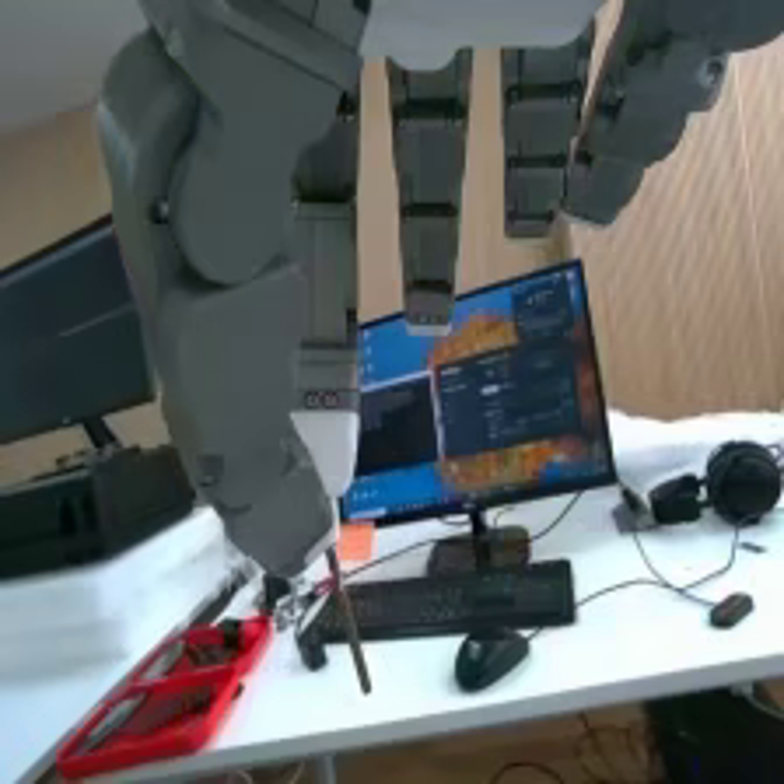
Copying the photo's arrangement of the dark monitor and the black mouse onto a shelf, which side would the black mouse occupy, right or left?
Right.
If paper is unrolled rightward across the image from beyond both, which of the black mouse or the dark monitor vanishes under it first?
The dark monitor.
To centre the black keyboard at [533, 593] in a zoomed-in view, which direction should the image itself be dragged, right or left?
Left.
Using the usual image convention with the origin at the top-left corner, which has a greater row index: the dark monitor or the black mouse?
The black mouse.
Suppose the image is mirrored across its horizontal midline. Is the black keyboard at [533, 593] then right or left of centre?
Right.
